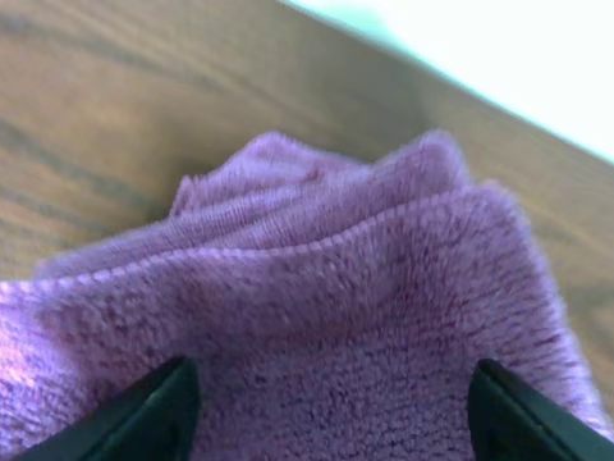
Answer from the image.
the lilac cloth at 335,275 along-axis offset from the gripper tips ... 3.4 centimeters
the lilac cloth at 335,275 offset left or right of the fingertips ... 0.3 centimeters to the right
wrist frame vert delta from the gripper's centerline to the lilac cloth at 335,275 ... 0.6 centimeters up
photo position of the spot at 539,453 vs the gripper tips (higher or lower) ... lower
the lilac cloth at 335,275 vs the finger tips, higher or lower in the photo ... higher
